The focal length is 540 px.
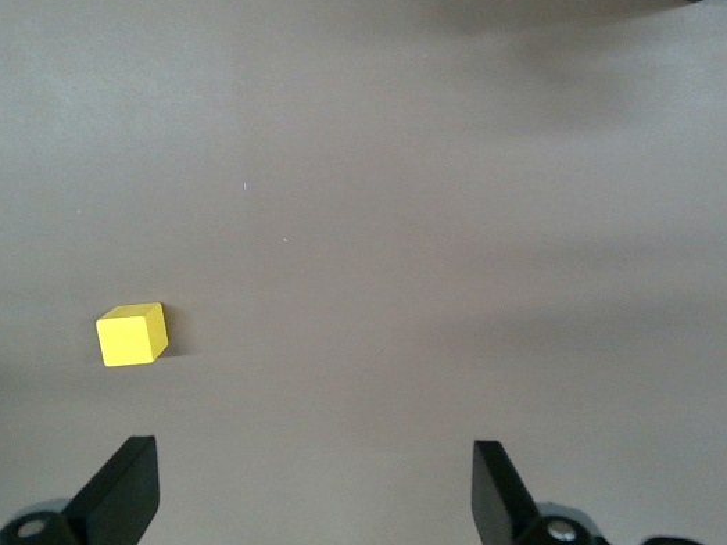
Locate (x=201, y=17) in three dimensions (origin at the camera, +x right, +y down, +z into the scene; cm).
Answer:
(-15.4, -24.4, 50.1)

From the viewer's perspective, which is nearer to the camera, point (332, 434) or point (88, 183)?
point (88, 183)

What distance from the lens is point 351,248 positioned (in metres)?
0.554

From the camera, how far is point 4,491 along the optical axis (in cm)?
61.3

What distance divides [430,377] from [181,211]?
0.316m

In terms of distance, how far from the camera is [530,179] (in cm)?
54.0

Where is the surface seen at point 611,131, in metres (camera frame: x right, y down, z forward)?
(0.246, -0.141, 0.530)

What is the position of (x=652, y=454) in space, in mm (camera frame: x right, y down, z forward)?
(327, 205, 612)

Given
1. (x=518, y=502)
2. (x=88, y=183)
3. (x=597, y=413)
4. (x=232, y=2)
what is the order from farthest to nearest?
(x=597, y=413) → (x=88, y=183) → (x=232, y=2) → (x=518, y=502)

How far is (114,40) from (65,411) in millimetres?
398

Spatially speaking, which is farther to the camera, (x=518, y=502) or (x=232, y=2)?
(x=232, y=2)

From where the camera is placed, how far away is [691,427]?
1.984 feet

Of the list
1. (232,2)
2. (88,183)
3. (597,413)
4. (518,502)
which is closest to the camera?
(518,502)

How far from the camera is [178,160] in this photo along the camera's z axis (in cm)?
53.1

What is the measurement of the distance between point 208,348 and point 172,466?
0.150 meters

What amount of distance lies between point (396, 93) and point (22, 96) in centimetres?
36.7

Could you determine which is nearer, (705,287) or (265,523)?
(705,287)

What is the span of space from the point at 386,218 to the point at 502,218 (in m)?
0.119

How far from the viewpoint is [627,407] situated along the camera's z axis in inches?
23.54

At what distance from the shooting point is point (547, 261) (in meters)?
0.559

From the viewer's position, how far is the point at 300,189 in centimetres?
53.9

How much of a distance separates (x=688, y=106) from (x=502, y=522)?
21.44 inches

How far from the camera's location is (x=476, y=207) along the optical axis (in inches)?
21.49
